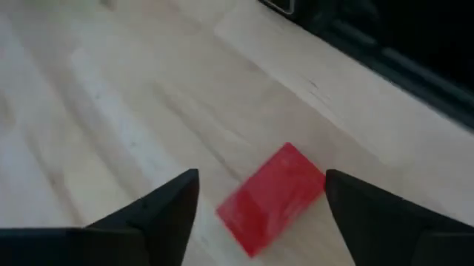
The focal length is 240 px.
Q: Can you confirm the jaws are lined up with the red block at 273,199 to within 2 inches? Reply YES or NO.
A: YES.
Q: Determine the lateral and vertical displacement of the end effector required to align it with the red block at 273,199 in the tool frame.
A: Right 10 millimeters and down 26 millimeters.
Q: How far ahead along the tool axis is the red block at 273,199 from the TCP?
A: 20 millimeters.
